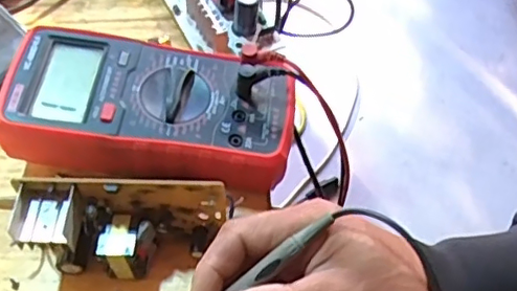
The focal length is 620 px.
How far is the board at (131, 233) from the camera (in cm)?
35.8
